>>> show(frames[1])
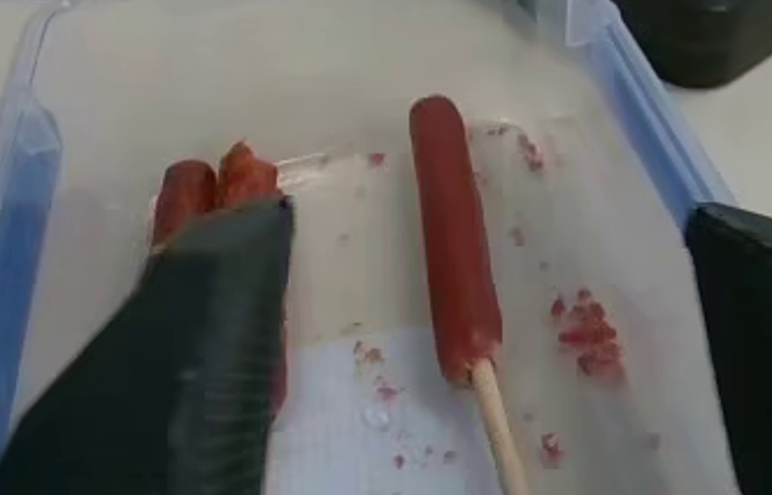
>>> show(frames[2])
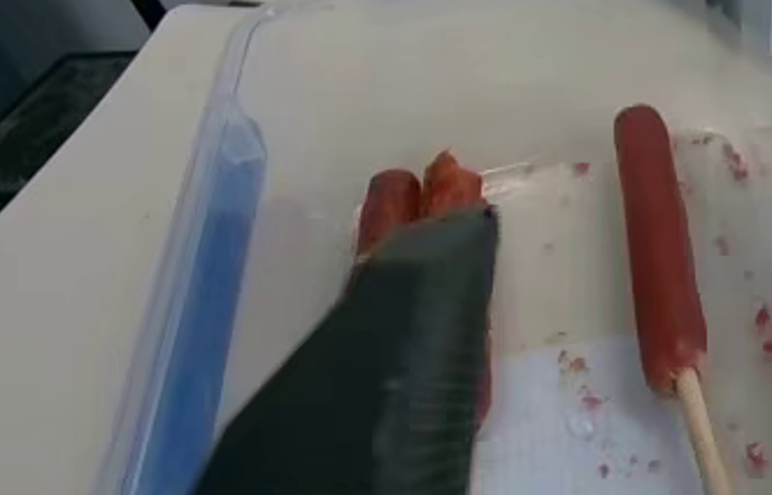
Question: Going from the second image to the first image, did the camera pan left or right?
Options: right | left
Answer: right

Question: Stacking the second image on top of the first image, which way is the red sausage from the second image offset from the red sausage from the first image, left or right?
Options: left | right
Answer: right

